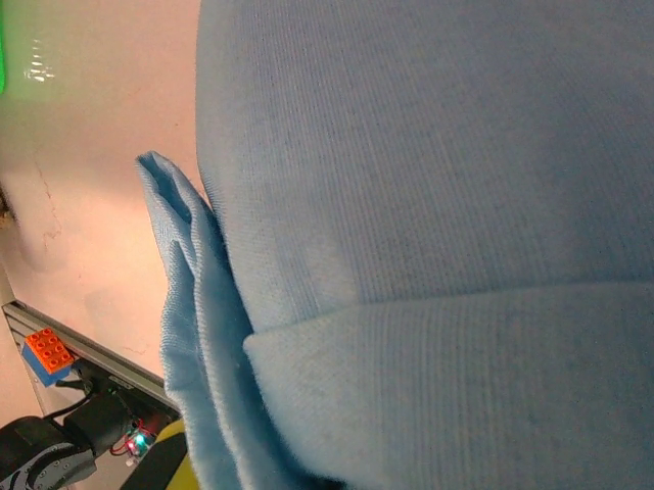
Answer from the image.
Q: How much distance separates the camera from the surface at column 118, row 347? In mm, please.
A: approximately 480 millimetres
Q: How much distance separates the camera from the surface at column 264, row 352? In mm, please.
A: approximately 73 millimetres
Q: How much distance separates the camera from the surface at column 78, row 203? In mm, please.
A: approximately 405 millimetres
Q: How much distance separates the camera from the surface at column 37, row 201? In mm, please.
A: approximately 451 millimetres
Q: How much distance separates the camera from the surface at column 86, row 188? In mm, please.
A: approximately 386 millimetres
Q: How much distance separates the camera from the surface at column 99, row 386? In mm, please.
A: approximately 532 millimetres
